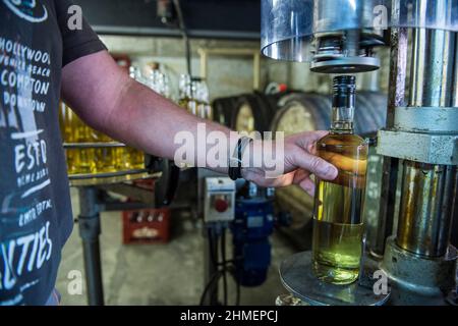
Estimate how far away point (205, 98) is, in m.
1.993
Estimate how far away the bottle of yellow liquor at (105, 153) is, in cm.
137.4
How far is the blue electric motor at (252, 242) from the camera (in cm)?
140.6
